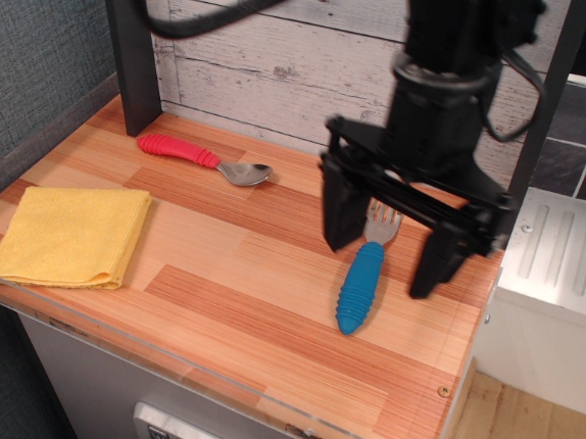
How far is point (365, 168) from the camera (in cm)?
31.7
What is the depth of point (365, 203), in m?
0.338
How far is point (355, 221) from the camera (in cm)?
34.0
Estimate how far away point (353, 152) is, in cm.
31.5
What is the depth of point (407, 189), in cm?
30.6
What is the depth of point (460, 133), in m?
0.279
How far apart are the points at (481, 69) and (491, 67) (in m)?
0.008
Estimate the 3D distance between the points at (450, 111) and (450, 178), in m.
0.035
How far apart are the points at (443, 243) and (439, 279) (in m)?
0.021
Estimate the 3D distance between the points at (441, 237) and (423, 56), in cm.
8.1
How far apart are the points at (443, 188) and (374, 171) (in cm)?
4.7
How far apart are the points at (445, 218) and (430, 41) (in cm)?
8.2
